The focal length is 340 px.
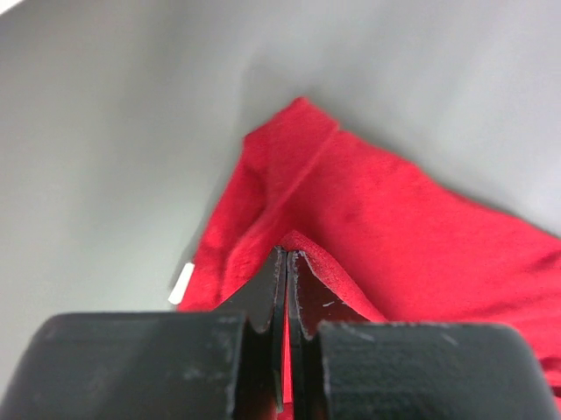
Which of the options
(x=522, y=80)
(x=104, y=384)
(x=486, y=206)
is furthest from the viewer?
(x=486, y=206)

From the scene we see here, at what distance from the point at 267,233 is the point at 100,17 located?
115mm

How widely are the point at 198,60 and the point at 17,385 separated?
0.458ft

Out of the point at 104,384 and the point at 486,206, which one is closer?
the point at 104,384

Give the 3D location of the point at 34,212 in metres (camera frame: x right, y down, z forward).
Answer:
(-0.112, 0.001, 0.152)

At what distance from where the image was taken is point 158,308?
18.7cm

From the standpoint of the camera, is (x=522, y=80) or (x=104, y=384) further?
(x=522, y=80)

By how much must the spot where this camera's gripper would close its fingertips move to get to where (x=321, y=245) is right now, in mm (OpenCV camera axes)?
(19, 0, 42)

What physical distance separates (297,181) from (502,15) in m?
0.134

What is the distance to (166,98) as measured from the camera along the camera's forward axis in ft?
0.484

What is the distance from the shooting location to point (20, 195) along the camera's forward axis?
0.486ft

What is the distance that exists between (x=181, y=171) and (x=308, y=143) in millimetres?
61

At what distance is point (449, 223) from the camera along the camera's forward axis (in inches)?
8.04

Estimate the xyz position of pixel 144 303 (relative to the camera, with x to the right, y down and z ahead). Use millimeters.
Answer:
(-76, 50, 184)

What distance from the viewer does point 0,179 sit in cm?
14.4

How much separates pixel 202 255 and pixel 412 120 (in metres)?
0.131

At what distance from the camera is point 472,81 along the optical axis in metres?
0.180

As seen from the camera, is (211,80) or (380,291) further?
(380,291)

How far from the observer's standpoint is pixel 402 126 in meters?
0.181

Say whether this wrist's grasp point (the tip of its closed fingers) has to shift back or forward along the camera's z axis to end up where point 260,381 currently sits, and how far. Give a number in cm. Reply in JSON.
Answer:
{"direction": "back", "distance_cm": 9.3}

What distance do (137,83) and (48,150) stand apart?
48mm

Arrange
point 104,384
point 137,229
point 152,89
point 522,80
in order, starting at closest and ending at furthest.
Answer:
point 104,384 < point 152,89 < point 137,229 < point 522,80

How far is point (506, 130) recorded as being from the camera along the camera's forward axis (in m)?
0.198

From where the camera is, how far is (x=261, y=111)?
0.160m

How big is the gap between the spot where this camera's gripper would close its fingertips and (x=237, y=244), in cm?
3.2

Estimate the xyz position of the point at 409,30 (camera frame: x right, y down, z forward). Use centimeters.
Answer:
(6.0, -8.6, 16.2)

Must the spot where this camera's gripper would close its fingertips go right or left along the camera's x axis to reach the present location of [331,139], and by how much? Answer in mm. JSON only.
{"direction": "right", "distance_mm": 20}
